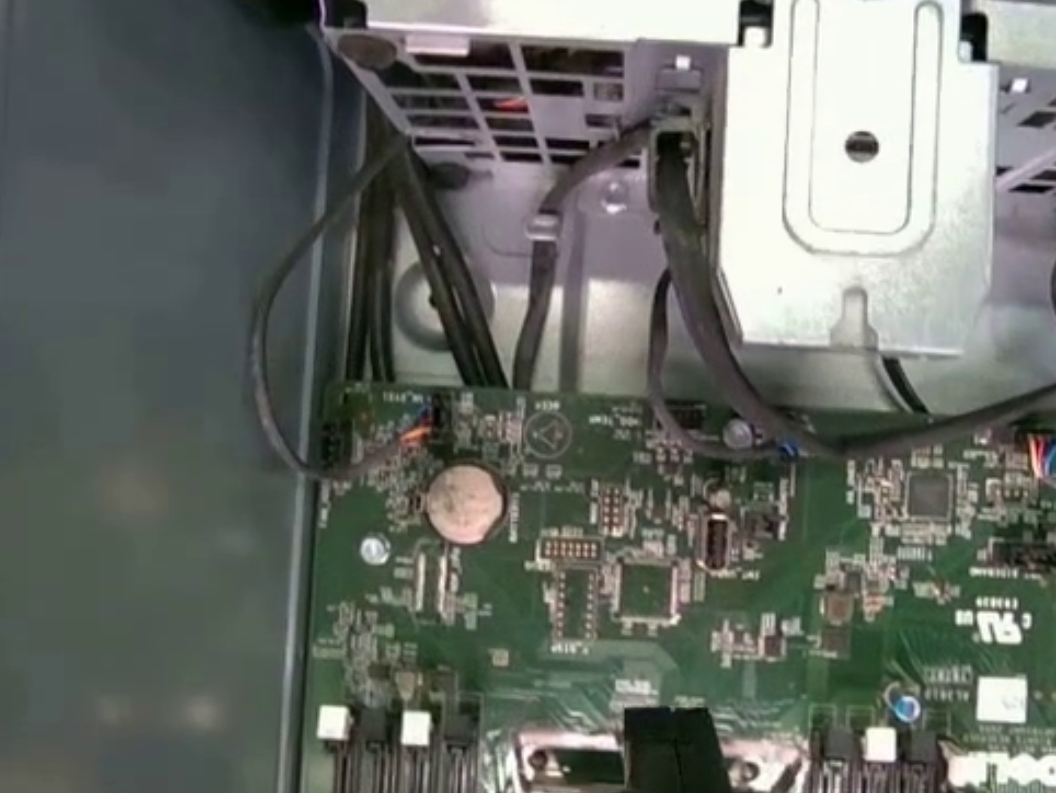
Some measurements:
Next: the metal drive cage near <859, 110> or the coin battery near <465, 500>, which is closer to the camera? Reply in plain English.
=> When the metal drive cage near <859, 110> and the coin battery near <465, 500> are compared by distance to the camera, the closer is the metal drive cage.
